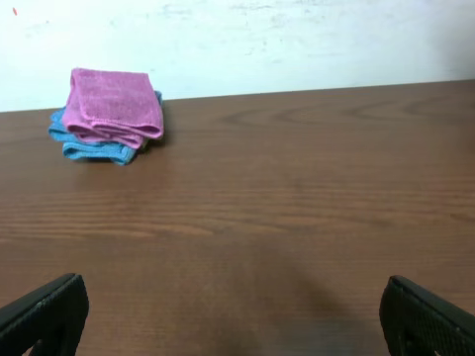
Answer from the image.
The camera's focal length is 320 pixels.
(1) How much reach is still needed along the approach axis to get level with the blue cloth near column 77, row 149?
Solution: Counting only the direction the gripper points, the blue cloth near column 77, row 149 is ahead of the jaw tips by 34.1 cm.
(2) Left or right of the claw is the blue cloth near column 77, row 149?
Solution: Aligning the TCP with the blue cloth near column 77, row 149 requires a shift to the left.
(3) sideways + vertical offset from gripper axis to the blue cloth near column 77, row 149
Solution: In the end effector's frame, pointing the fingers straight at the blue cloth near column 77, row 149 calls for a shift of 21.0 cm to the left and 8.6 cm down.
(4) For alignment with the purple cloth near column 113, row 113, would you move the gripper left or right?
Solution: To grasp the purple cloth near column 113, row 113, the jaws have to slide left.
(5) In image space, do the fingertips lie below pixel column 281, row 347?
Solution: No.
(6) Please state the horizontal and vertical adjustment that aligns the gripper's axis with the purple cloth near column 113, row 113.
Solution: Aligning the claw with the purple cloth near column 113, row 113 in gripper coordinates takes 15.3 cm to the left and 3.5 cm down.
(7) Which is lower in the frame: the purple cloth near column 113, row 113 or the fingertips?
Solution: In the frame, the fingertips appear lower than the purple cloth near column 113, row 113.
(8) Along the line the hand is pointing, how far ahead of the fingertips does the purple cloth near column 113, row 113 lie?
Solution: The approach depth from the fingertips to the purple cloth near column 113, row 113 is about 34.2 cm.
